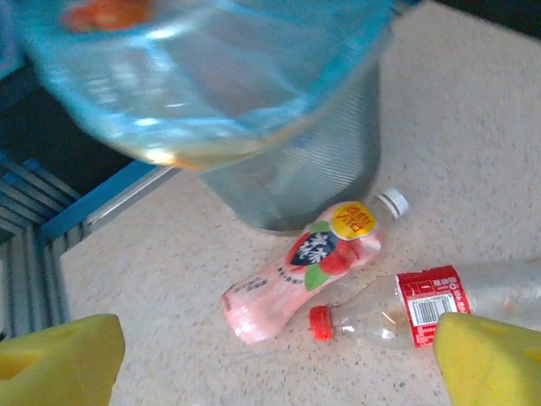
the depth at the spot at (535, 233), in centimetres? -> Roughly 32.4cm.
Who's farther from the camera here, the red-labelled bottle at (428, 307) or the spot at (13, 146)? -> The spot at (13, 146).
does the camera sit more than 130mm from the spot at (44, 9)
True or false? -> True.
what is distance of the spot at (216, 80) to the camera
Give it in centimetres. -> Roughly 19.0cm.
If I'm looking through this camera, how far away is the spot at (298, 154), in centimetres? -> Roughly 29.8cm.
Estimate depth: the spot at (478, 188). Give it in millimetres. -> Roughly 364mm.
